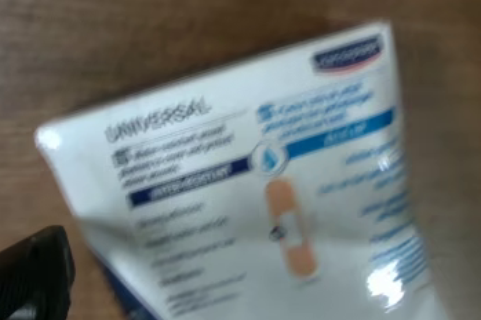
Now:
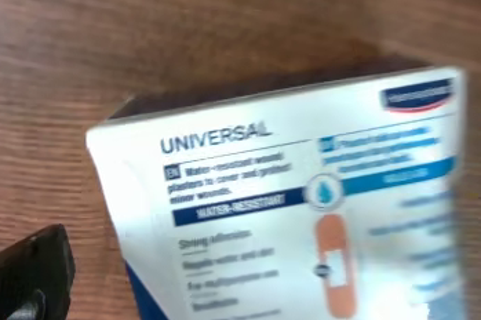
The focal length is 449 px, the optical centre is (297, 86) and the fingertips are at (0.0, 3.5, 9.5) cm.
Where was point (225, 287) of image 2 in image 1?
[187, 260]
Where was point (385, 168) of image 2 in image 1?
[324, 128]
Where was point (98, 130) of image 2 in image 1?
[46, 127]
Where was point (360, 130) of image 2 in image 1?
[295, 95]
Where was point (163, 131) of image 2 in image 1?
[107, 121]
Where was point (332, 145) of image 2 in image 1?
[270, 113]
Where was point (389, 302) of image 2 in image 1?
[347, 257]
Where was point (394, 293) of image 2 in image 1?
[352, 247]
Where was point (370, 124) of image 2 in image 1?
[304, 88]
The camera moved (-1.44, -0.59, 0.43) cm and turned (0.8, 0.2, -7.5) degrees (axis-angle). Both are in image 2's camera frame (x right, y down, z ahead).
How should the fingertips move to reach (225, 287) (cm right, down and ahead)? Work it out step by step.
In image 1: (187, 260)
Lens distortion: small
Corrected for the turn = (187, 260) rotated by (-0.8, -0.2, 7.5) degrees = (162, 251)
Parallax in x = 162 - 225 = -63 px
Pixels from centre = 162 - 297 = -135 px
Depth = (focal length * move right - pixels from centre * move ahead) / parallax = (449 * (-1.44) - (-135) * 0.43) / (-63) = (-646.56 - (-58.05)) / (-63) = -588.51 / (-63) = 9.3 cm
Right of the camera = (x - centre x) * depth / focal length = (225 - 297) * 9.3 / 449 = -1.5 cm
Down from the camera = (y - centre y) * depth / focal length = (287 - 86) * 9.3 / 449 = 4.2 cm
Offset = (right, down, depth) - fingertips = (-1.5, 4.2, 9.3) - (0.0, 3.5, 9.5) = (-1.5, 0.7, -0.2) cm
Would the fingertips close on that exact spot? yes
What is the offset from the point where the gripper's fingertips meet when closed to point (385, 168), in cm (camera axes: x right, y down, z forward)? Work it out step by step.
In image 1: (324, 128)
Lens distortion: small
Corrected for the turn = (324, 128) rotated by (-0.8, -0.2, 7.5) degrees = (316, 137)
Parallax in x = 316 - 385 = -69 px
Pixels from centre = 316 - 297 = 19 px
Depth = (focal length * move right - pixels from centre * move ahead) / parallax = (449 * (-1.44) - 19 * 0.43) / (-69) = (-646.56 - 8.17) / (-69) = -654.73 / (-69) = 9.5 cm
Right of the camera = (x - centre x) * depth / focal length = (385 - 297) * 9.5 / 449 = 1.9 cm
Down from the camera = (y - centre y) * depth / focal length = (168 - 86) * 9.5 / 449 = 1.7 cm
Offset = (right, down, depth) - fingertips = (1.9, 1.7, 9.5) - (0.0, 3.5, 9.5) = (1.9, -1.8, 0.0) cm
Would the fingertips close on that exact spot? maybe
